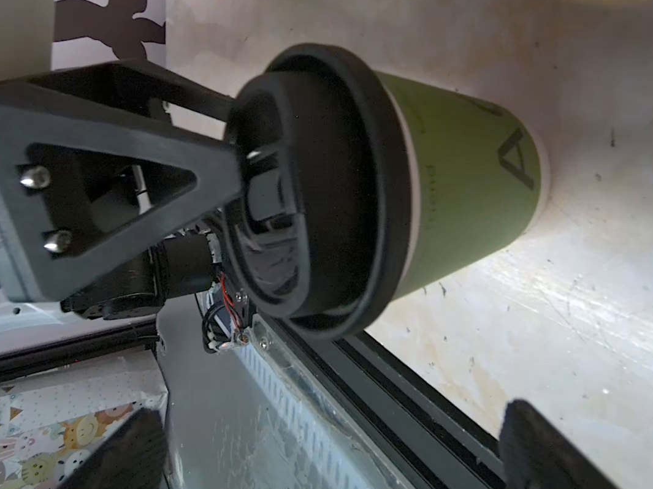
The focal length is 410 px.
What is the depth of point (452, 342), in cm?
22.5
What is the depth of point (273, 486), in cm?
40.1
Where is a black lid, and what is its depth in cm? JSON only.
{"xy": [317, 222], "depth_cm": 10.2}
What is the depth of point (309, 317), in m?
0.129
